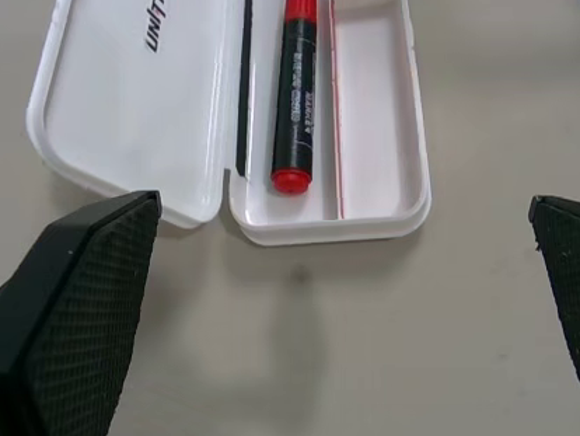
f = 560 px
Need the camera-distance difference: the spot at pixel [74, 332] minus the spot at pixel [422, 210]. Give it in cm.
-16.2 cm
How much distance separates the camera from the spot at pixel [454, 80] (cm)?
26.0 cm
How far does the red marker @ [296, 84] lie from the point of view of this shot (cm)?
26.1 cm
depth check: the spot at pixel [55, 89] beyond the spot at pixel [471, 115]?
nope
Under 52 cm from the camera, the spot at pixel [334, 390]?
yep
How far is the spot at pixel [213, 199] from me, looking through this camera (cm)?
24.8 cm
